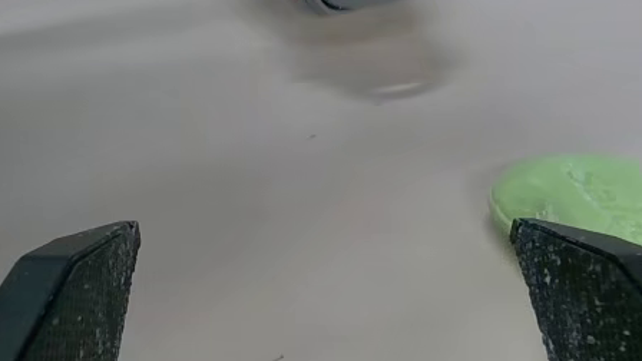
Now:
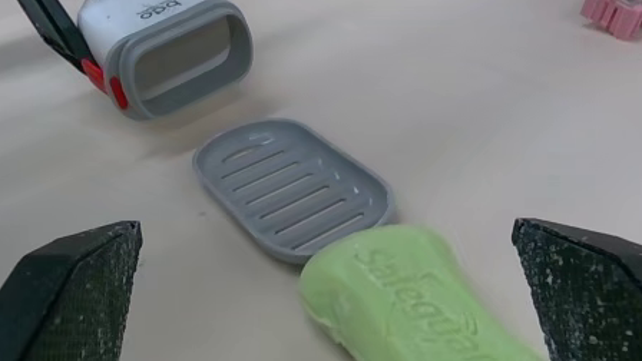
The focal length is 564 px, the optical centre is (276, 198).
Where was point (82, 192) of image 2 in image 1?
[251, 54]
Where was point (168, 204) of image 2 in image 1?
[342, 85]
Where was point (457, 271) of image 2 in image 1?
out of view
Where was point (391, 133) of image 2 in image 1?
[588, 71]
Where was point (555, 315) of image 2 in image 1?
on the gripper
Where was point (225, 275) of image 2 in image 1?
[407, 164]
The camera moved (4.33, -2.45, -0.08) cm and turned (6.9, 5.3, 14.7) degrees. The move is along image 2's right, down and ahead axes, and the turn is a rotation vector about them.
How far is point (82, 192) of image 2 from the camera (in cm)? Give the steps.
In image 1: (251, 54)
Lens distortion: small
Without the rotation = (251, 54) rotated by (-6.9, -5.3, -14.7) degrees = (173, 140)
Shift in x = 173 − 82 = 91 px
Pixels from centre = 173 − 276 = -103 px
Depth = (focal length × move right − pixels from centre × move ahead) / shift = (564 × 4.33 − (-103) × (-0.08)) / 91 = (2442.12 − 8.24) / 91 = 2433.88 / 91 = 26.7 cm
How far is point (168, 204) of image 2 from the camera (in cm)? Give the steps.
In image 1: (342, 85)
Lens distortion: small
Without the rotation = (342, 85) rotated by (-6.9, -5.3, -14.7) degrees = (268, 148)
Shift in x = 268 − 168 = 100 px
Pixels from centre = 268 − 276 = -8 px
Depth = (focal length × move right − pixels from centre × move ahead) / shift = (564 × 4.33 − (-8) × (-0.08)) / 100 = (2442.12 − 0.64) / 100 = 2441.48 / 100 = 24.4 cm
